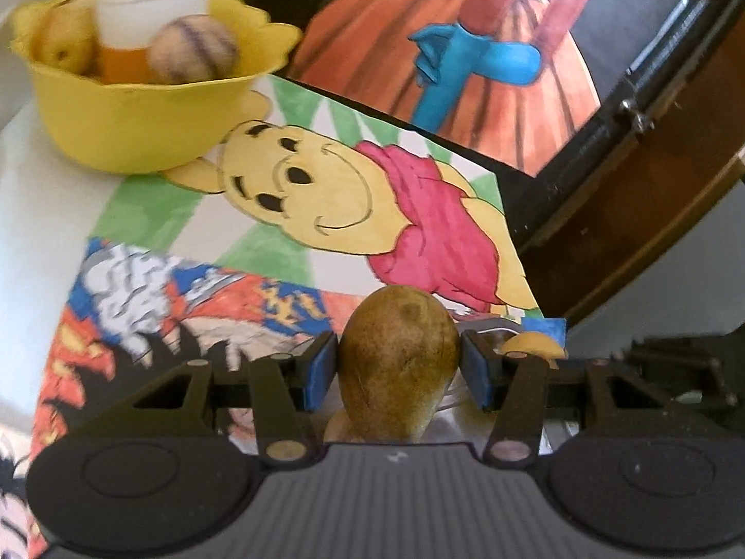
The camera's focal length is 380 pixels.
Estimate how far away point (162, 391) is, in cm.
7.5
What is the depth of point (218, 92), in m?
0.180
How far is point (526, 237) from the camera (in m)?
1.014
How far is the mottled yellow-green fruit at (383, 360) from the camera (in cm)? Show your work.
True size ≈ 4.3 cm
Opposite edges: (340, 340), (445, 390)
Size in the image = √((445 - 340)² + (390 - 340)²) = 116 px
Distance = focal length · true size / size in the image = 380 · 4.3 / 116 = 14.1 cm
